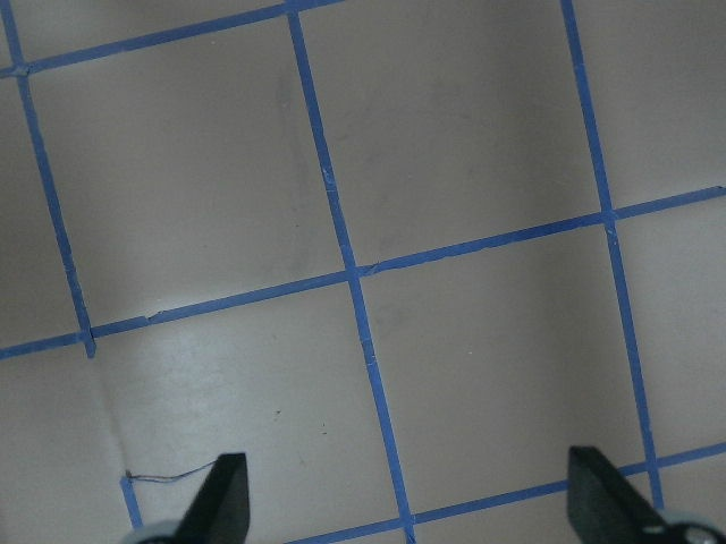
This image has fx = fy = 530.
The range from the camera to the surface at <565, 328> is 48.7 centimetres.
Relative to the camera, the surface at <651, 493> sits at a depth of 50.2 centimetres.
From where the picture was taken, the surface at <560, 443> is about 49.6 centimetres away.
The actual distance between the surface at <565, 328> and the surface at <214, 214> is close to 33.6 centimetres.
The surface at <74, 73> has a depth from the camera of 46.0 centimetres.
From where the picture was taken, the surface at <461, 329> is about 48.6 centimetres away.
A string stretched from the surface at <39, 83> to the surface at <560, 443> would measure 57.4 centimetres.
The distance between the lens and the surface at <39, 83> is 46.1 centimetres.
